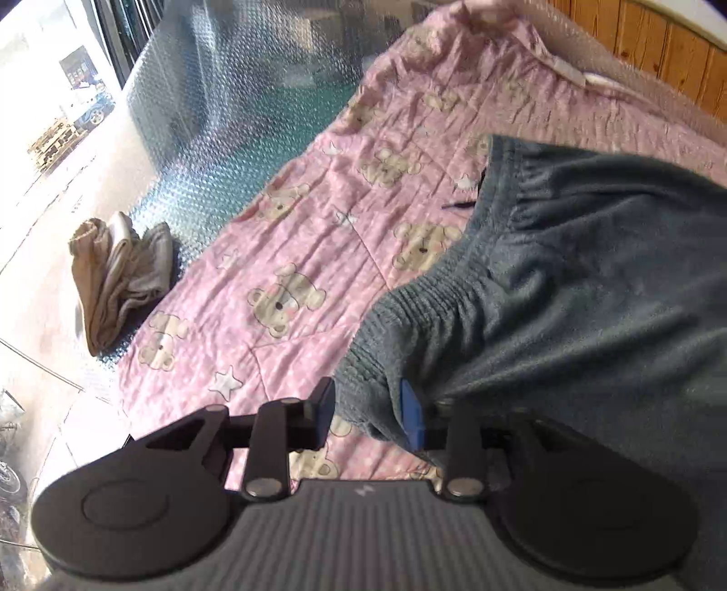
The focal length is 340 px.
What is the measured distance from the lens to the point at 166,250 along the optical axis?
339mm

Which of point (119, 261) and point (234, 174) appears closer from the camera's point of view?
point (119, 261)

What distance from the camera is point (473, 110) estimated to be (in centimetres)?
39.3

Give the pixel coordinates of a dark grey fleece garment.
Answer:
[568,296]

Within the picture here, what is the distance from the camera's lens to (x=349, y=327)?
0.258 m

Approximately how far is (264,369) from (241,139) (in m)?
0.365

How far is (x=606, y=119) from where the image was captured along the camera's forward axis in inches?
14.36

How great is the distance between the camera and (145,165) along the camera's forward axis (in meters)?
0.467

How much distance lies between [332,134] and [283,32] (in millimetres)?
268

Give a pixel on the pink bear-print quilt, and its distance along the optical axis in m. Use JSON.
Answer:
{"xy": [318, 237], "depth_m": 0.307}

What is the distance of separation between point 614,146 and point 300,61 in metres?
0.497

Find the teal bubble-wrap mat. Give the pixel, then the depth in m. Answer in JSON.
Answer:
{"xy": [218, 136], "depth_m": 0.443}

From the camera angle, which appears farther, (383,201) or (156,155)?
(156,155)

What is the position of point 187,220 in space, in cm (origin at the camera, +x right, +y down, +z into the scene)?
(-22.8, -11.3, 38.1)

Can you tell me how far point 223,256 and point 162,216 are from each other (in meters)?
0.175

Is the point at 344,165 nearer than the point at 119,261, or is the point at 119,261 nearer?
the point at 119,261

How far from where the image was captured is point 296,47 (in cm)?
43.5

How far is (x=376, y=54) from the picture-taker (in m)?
0.463

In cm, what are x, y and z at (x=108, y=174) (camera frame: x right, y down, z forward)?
(-50.5, -26.6, 48.6)

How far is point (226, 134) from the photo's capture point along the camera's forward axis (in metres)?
0.441
